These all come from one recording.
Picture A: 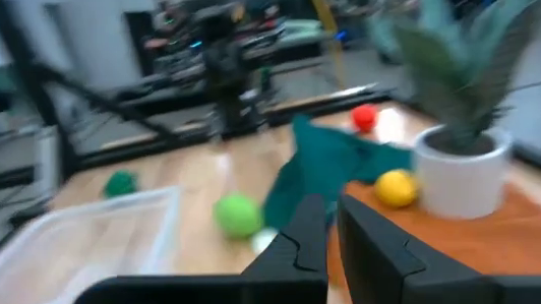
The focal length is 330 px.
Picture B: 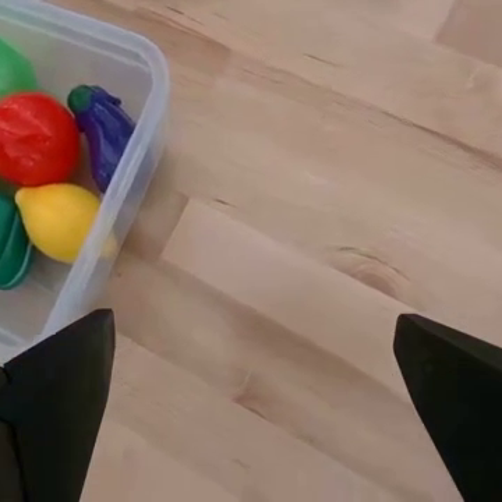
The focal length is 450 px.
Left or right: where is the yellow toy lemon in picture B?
Left
